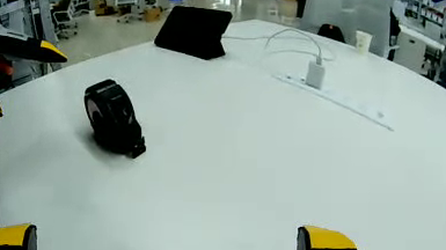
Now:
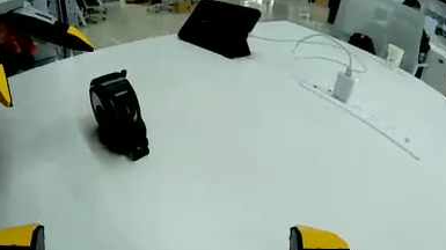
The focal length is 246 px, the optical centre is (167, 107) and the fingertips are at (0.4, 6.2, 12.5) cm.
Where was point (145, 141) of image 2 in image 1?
[141, 140]
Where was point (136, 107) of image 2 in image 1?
[130, 109]
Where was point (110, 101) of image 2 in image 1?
[107, 106]
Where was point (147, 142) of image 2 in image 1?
[143, 141]
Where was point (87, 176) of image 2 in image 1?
[86, 180]
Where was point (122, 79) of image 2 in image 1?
[114, 85]
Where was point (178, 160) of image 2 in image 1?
[172, 160]
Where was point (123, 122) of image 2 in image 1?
[120, 124]
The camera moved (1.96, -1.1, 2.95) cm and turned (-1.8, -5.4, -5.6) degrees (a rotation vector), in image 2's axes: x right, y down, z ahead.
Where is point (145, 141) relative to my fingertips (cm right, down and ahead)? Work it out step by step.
In image 1: (141, 140)
Lens distortion: small
With the camera's turn undone = (141, 140) rotated by (1.8, 5.4, 5.6) degrees = (162, 130)
Disparity in x = 162 - 145 = 17 px
Pixels from centre = 162 - 167 = -5 px
Depth = (focal length * move right - pixels from centre * move ahead) / disparity = (246 * 1.96 - (-5) * 2.95) / 17 = (482.16 - (-14.75)) / 17 = 496.91 / 17 = 29.2 cm
Right of the camera = (x - centre x) * depth / focal length = (145 - 167) * 29.2 / 246 = -2.6 cm
Down from the camera = (y - centre y) * depth / focal length = (141 - 107) * 29.2 / 246 = 4.0 cm
From the fingertips = (right, down, depth) - fingertips = (-2.6, 4.0, 29.2) - (0.4, 6.2, 12.5) = (-3.0, -2.2, 16.7) cm
Is that point where the fingertips would close? no
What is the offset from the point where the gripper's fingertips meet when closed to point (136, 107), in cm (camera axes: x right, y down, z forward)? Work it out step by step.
In image 1: (130, 109)
Lens distortion: small
With the camera's turn undone = (130, 109) rotated by (1.8, 5.4, 5.6) degrees = (154, 99)
Disparity in x = 154 - 136 = 18 px
Pixels from centre = 154 - 167 = -13 px
Depth = (focal length * move right - pixels from centre * move ahead) / disparity = (246 * 1.96 - (-13) * 2.95) / 18 = (482.16 - (-38.35)) / 18 = 520.51 / 18 = 28.9 cm
Right of the camera = (x - centre x) * depth / focal length = (136 - 167) * 28.9 / 246 = -3.6 cm
Down from the camera = (y - centre y) * depth / focal length = (107 - 107) * 28.9 / 246 = 0.0 cm
From the fingertips = (right, down, depth) - fingertips = (-3.6, 0.0, 28.9) - (0.4, 6.2, 12.5) = (-4.0, -6.2, 16.4) cm
Is that point where the fingertips would close? no
